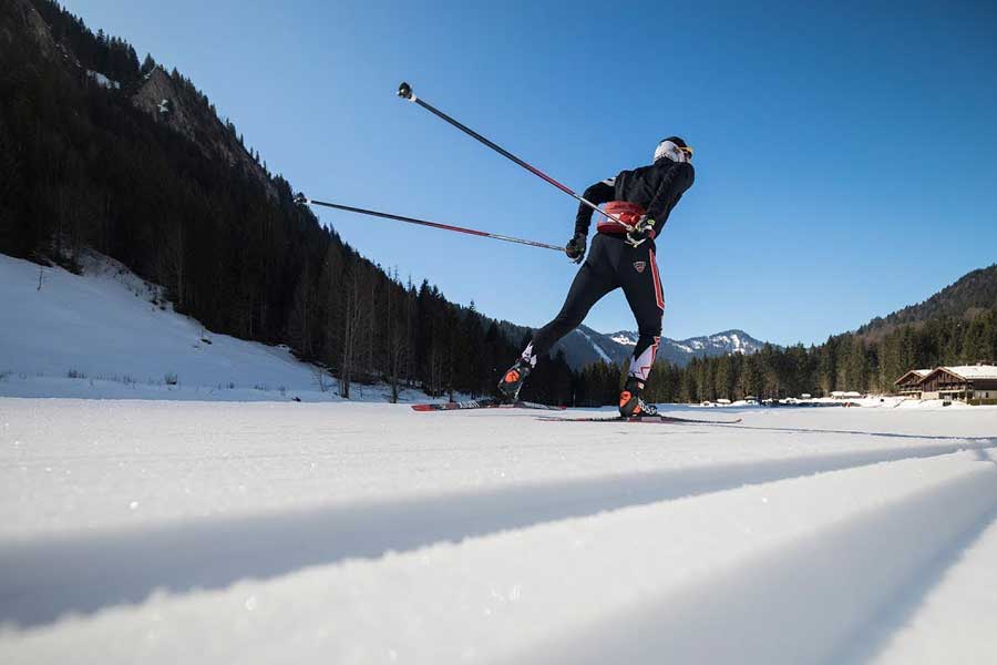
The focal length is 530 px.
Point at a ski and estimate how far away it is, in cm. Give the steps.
Location: (641, 418)
Opposite edges: (540, 418), (739, 420)
Span in pixels = √((739 − 540)² + (420 − 418)²) = 199 px
Real span ≈ 107.6 cm
Distance from the camera = focal length × real span / span in pixels = 530 × 107.6 / 199 = 286.6 cm
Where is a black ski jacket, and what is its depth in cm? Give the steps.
Location: (640, 191)
Opposite edges: (578, 210), (695, 175)
Span in pixels = √((695 − 578)² + (210 − 175)²) = 122 px
Real span ≈ 73.0 cm
Distance from the camera = focal length × real span / span in pixels = 530 × 73.0 / 122 = 317.1 cm
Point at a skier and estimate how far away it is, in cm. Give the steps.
Location: (618, 265)
Opposite edges: (516, 398), (669, 136)
Span in pixels = √((669 − 516)² + (398 − 136)²) = 303 px
Real span ≈ 175.0 cm
Distance from the camera = focal length × real span / span in pixels = 530 × 175.0 / 303 = 306.1 cm
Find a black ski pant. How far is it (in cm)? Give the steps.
Location: (604, 280)
Opposite edges: (527, 359), (654, 258)
Span in pixels = √((654 − 527)² + (359 − 258)²) = 162 px
Real span ≈ 92.2 cm
Distance from the camera = focal length × real span / span in pixels = 530 × 92.2 / 162 = 301.6 cm
